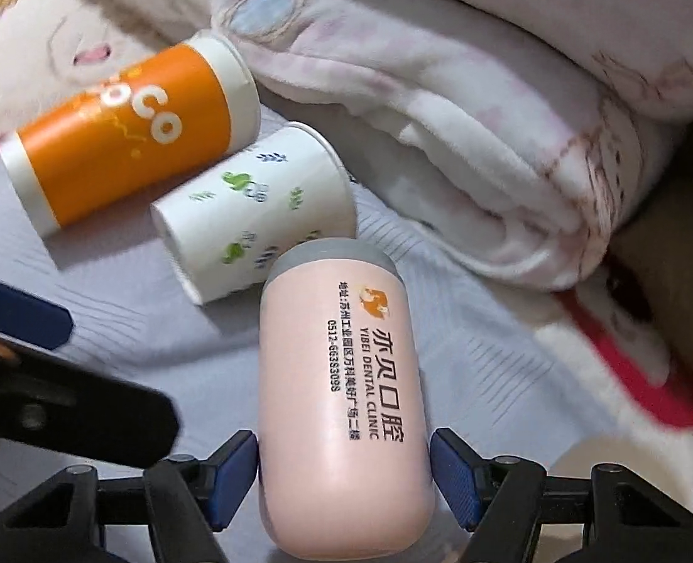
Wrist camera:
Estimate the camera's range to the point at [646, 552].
Approx. 5.1 centimetres.
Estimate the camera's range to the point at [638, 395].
Approx. 27.6 centimetres.
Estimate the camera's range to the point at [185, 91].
Approx. 21.8 centimetres.
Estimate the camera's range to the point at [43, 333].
Approx. 15.7 centimetres.
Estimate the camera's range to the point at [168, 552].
Approx. 5.8 centimetres.
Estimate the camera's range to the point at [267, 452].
Approx. 12.4 centimetres.
